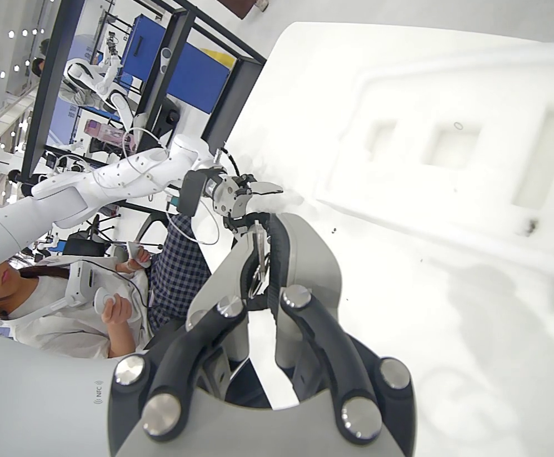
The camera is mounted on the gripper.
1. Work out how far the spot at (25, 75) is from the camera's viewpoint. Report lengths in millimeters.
~4323 mm
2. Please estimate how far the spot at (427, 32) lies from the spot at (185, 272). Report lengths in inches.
~30.7 in
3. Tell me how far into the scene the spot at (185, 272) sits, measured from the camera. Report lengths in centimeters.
~80.3 cm
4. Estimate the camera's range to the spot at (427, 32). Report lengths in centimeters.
~34.6 cm
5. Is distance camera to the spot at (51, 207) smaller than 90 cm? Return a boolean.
True
